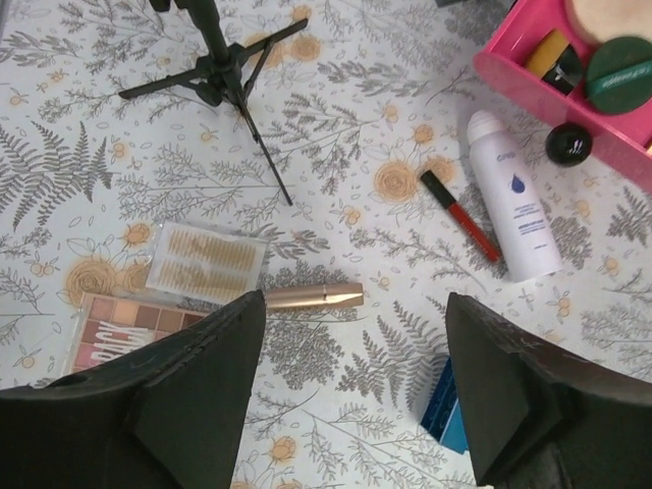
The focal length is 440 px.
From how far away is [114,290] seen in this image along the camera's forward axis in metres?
0.384

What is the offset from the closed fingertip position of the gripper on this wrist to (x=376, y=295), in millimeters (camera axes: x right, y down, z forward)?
(35, 25, 232)

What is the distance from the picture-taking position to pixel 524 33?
30.3cm

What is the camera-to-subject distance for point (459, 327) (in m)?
0.128

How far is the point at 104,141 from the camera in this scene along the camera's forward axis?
1.354ft

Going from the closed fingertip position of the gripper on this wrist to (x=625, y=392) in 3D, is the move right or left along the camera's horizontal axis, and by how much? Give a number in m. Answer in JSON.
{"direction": "right", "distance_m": 0.036}

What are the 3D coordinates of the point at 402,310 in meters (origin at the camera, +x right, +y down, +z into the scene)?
(0.067, 0.057, 0.378)

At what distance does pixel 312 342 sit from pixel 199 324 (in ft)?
0.887

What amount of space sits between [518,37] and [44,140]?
0.410 m

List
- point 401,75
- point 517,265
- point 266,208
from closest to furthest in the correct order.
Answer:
point 517,265, point 266,208, point 401,75

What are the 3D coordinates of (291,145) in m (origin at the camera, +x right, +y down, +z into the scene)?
(-0.031, -0.092, 0.410)

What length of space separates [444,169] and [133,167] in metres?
0.283

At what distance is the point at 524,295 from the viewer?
0.379m

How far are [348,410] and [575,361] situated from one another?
301 millimetres

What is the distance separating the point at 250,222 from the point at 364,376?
0.547ft

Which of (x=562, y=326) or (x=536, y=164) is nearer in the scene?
(x=562, y=326)

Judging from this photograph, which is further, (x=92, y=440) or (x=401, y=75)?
(x=401, y=75)

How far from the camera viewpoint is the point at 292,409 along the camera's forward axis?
0.362 m

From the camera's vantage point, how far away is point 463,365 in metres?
0.124

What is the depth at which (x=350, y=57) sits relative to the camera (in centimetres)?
42.9

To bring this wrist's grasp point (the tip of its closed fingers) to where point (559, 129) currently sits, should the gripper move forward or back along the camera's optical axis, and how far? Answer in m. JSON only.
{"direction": "forward", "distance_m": 0.138}

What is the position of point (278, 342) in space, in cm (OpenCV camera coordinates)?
(-3.9, 8.3, 37.4)

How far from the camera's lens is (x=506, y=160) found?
0.359 m

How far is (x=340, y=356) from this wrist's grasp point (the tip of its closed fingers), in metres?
0.234

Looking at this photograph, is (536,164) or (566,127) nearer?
(566,127)

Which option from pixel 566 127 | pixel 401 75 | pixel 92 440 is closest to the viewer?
pixel 92 440

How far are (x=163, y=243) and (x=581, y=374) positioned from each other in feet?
1.201
